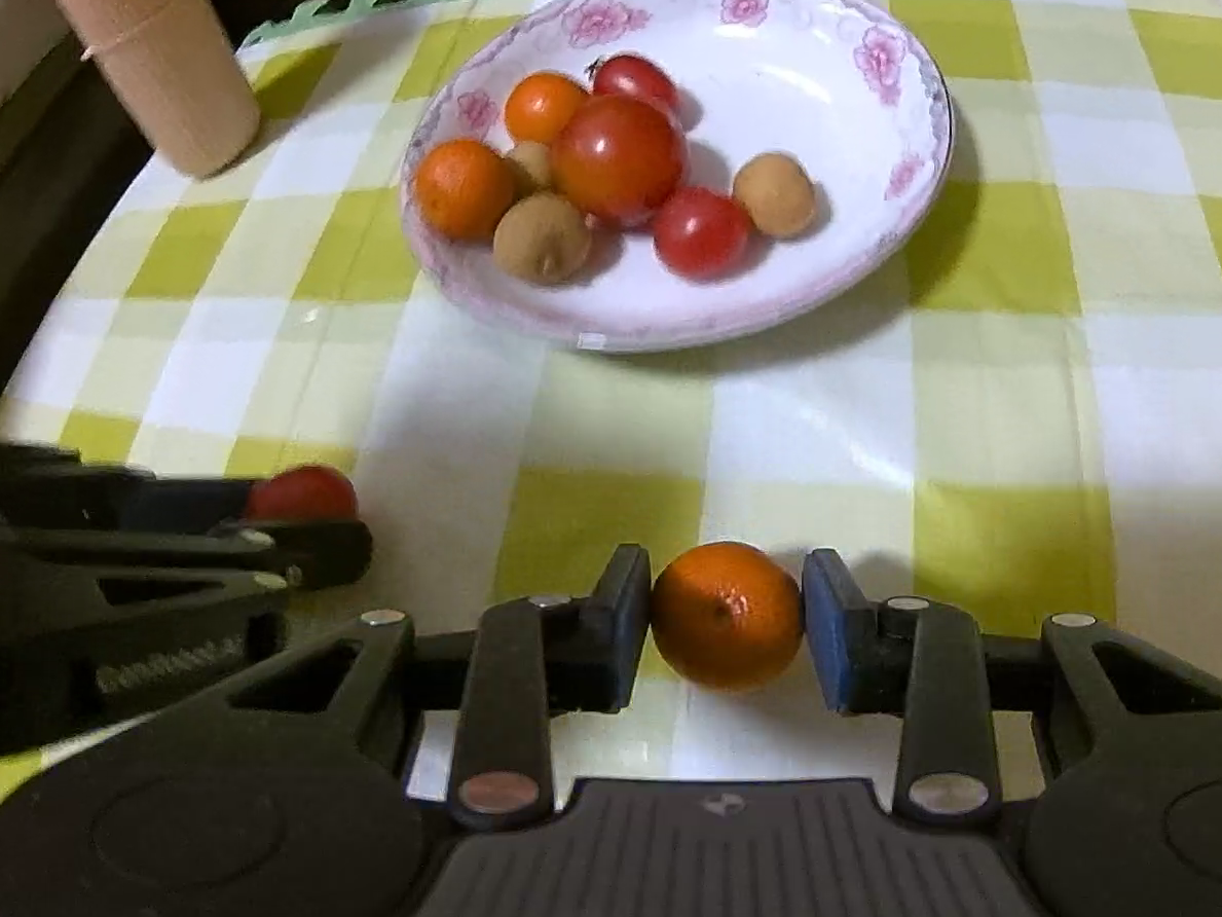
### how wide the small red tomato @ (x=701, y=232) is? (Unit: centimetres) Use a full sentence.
The span of the small red tomato @ (x=701, y=232) from edge to edge is 2.9 centimetres.

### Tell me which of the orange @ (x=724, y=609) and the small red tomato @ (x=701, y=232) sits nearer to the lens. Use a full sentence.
Checking the orange @ (x=724, y=609) against the small red tomato @ (x=701, y=232), the one with less depth is the orange.

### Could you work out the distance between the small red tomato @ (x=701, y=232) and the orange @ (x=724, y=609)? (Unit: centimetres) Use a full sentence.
Taking depth into account, the small red tomato @ (x=701, y=232) and the orange @ (x=724, y=609) are 12.1 centimetres apart.

